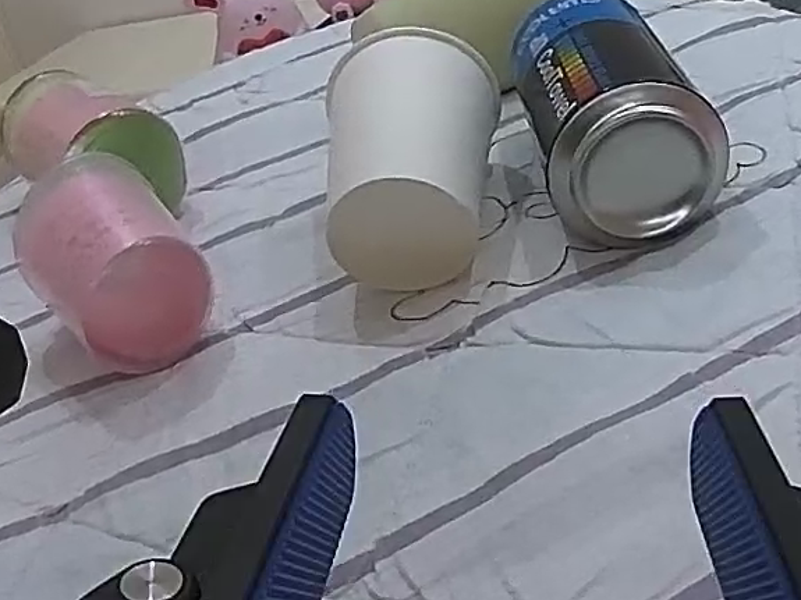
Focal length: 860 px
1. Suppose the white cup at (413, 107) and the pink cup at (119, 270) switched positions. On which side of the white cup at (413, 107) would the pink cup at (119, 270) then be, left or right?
Right.
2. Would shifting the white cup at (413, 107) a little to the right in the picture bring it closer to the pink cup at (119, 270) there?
No.
